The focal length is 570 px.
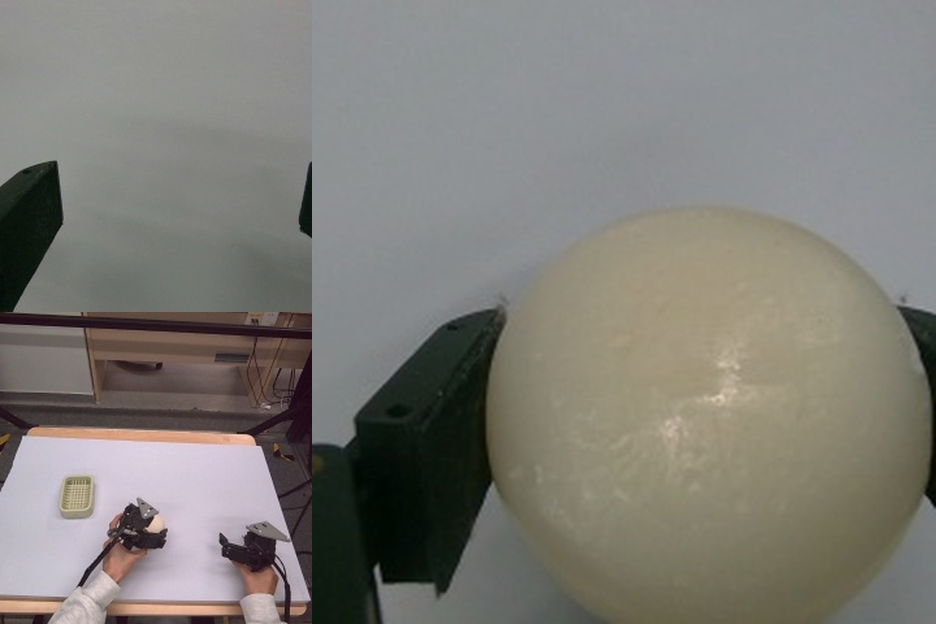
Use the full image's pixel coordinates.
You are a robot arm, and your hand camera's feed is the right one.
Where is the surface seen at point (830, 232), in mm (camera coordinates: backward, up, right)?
(-165, 23, 61)

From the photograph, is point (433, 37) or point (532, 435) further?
point (433, 37)

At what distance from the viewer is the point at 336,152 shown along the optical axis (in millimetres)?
186

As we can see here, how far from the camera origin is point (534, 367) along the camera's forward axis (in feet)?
0.254

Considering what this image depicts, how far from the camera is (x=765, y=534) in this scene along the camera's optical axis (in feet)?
0.214

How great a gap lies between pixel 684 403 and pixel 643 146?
0.427ft

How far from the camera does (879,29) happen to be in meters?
0.207

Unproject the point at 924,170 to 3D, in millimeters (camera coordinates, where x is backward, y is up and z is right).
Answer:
(-176, 45, 95)

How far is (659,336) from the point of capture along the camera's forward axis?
75mm

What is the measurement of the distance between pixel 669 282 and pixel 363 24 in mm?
202

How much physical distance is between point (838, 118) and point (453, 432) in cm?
16.8

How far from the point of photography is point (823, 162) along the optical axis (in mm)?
178

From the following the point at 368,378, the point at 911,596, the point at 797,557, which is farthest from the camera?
the point at 368,378

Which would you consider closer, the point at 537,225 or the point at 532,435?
the point at 532,435

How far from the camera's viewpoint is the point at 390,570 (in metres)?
0.071

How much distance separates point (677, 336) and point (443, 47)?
0.183 meters

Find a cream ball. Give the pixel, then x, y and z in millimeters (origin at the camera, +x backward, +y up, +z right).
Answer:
[708, 422], at (-69, -14, 10)

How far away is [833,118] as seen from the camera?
0.187m
